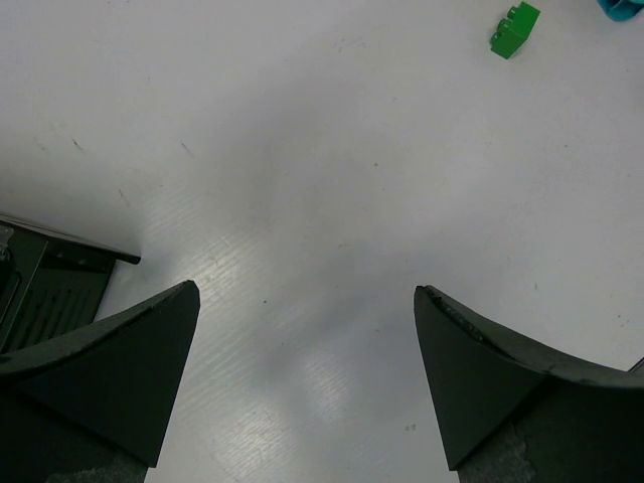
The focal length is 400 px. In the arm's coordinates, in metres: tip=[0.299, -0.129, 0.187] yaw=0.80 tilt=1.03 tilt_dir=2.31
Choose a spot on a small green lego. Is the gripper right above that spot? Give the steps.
Small green lego: pixel (513, 30)
Where the gripper would land: (294, 296)
Gap right in the picture ≈ 0.185 m
Gap up in the picture ≈ 0.230 m
Picture right, in the arm's axes = (cos(yaw), sin(yaw)) = (cos(0.80), sin(0.80)) = (0.697, 0.717)
Picture up, in the arm's axes = (-sin(yaw), cos(yaw)) = (-0.717, 0.697)
Move = gap right · picture right + gap up · picture up = 0.185 · (0.697, 0.717) + 0.230 · (-0.717, 0.697) = (-0.036, 0.293) m
Goal = tip + move = (0.299, -0.129) + (-0.036, 0.293) = (0.263, 0.164) m
Length of the move = √((-0.036)² + 0.293²) = 0.295 m
Lined up (within 0.02 m)? 0.295 ≥ 0.02, so no
